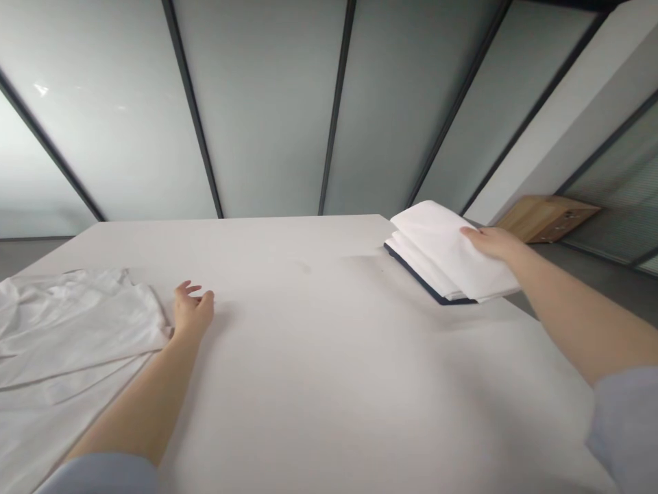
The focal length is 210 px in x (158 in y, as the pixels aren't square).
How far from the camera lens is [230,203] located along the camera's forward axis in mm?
1874

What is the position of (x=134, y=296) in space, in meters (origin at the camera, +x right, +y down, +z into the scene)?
(-0.434, 0.148, 0.421)

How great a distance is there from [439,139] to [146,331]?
2567 millimetres

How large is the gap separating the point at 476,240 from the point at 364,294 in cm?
27.9

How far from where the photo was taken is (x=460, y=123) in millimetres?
1958

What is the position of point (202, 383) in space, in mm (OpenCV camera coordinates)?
(-201, 289, 313)

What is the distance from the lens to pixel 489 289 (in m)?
0.435

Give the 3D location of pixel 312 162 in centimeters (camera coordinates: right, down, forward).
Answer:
(-15.4, -95.7, 183.0)

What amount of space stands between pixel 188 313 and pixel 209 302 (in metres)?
0.042

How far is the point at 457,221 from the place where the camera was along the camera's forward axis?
51.0 centimetres

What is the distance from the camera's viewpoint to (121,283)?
1.496ft

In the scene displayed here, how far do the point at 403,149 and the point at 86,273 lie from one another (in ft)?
7.596

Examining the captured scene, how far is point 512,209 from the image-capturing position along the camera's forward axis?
9.011 feet

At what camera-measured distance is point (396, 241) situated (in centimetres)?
70.5

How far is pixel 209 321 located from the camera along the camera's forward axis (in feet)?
1.204

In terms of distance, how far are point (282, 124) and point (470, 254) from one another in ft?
5.749

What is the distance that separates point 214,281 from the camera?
514 millimetres
